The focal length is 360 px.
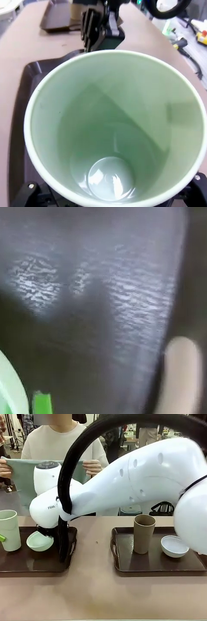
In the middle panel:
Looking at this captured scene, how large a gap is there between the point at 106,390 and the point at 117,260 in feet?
0.25

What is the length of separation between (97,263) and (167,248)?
41 mm

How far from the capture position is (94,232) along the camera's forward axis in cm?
19.8

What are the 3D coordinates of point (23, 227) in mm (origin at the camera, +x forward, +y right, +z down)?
(194, -44, -47)

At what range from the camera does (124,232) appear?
0.20m

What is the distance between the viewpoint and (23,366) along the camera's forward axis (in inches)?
8.18

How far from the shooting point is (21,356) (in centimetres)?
20.7

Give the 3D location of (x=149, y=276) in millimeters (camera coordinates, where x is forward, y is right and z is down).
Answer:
(205, 26, -19)

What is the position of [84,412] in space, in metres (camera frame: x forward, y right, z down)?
(0.216, -0.010, 0.063)

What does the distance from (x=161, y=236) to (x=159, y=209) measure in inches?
0.60

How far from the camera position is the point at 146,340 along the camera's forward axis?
211mm

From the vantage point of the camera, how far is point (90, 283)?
20.3 cm

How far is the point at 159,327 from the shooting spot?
0.21 m

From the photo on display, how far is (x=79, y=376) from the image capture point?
0.696 ft

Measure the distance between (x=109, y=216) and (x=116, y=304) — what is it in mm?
50

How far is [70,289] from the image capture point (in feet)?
0.66
